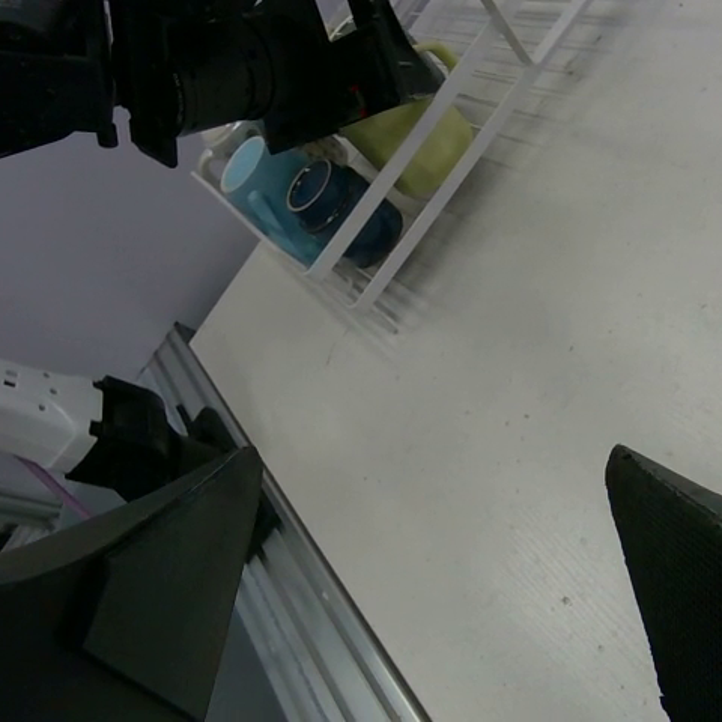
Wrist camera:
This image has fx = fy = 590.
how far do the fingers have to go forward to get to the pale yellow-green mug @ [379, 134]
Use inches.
13.8 inches or so.
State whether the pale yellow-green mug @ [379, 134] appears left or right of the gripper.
For the pale yellow-green mug @ [379, 134], it's left.
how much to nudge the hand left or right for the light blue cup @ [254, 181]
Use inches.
Best guess: 5.8 inches left.
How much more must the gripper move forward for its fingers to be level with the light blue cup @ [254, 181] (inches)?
13.7 inches along the approach axis.
